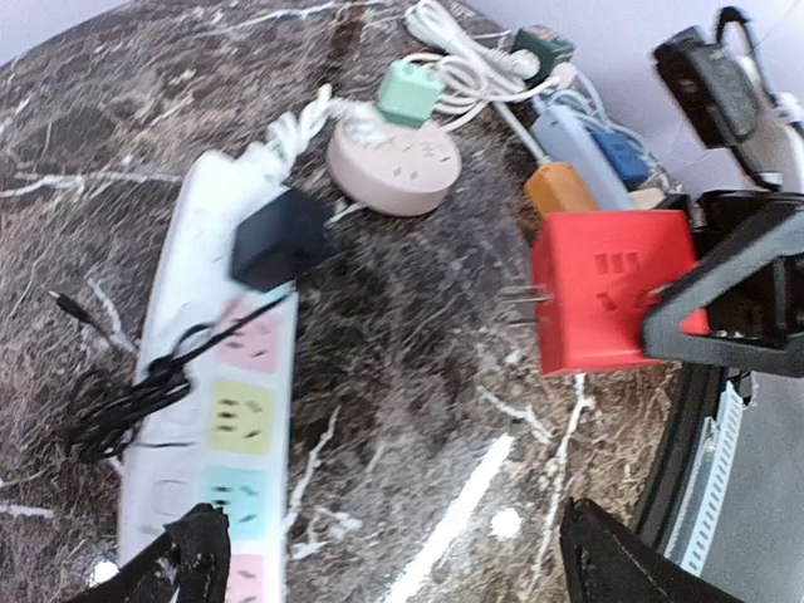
A cursor meant for the black adapter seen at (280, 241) was placed on the red plug by mistake. Which direction, as seen in this photo, corrects it: left or right?

left

If a tag for the gripper must sit beside it facing the black adapter, should it go on the gripper's right or left side?

left

Of two statements, 'the red plug is left of the centre' and 'the red plug is right of the centre', which is true, the second or the first?

the second

